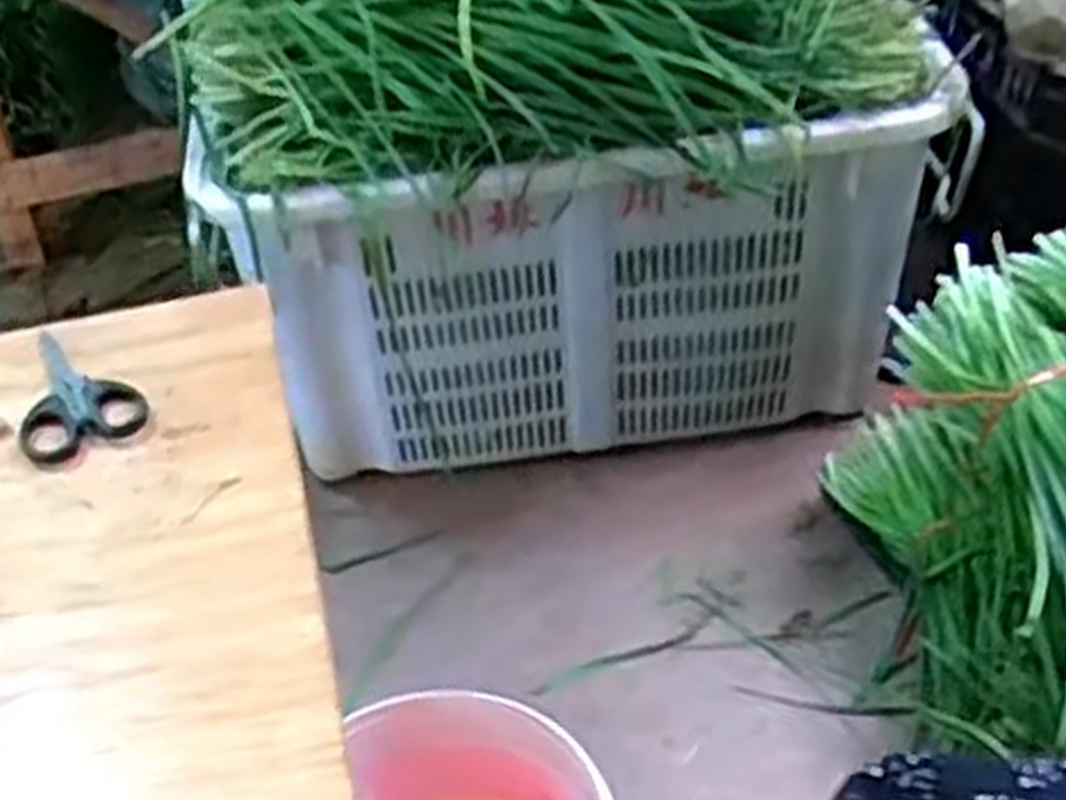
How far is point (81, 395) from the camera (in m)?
0.676
